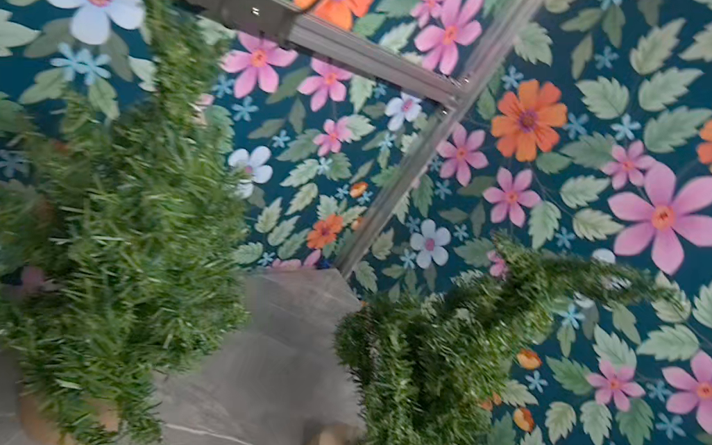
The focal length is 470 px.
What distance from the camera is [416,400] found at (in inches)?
17.51

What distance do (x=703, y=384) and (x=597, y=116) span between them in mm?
388

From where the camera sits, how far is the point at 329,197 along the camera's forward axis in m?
0.856

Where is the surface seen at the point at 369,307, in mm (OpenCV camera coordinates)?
(13, 92, 521)

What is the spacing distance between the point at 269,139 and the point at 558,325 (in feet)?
1.770

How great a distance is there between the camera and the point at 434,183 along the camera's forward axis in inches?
35.90

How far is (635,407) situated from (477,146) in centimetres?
46.7

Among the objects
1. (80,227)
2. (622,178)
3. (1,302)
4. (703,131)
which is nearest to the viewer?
(80,227)

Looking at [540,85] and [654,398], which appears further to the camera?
[540,85]

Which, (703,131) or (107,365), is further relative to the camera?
(703,131)

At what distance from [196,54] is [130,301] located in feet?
0.522

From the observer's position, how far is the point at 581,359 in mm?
747

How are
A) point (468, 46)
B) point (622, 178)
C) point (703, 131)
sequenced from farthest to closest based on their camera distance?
point (468, 46) > point (622, 178) > point (703, 131)

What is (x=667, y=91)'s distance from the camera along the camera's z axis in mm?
683

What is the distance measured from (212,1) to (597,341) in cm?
69.2

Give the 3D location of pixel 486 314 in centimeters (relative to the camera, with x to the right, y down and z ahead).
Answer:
(12.0, 8.2, 43.5)

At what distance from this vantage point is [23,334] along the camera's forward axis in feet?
1.102

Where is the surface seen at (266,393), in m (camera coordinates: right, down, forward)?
(-0.132, 0.235, 0.651)

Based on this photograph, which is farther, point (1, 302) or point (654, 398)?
point (654, 398)

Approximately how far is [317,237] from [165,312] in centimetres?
59.0

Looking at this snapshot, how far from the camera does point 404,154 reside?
91.1 centimetres

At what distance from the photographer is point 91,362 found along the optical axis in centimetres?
33.2

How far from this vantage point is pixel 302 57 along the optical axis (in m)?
0.625
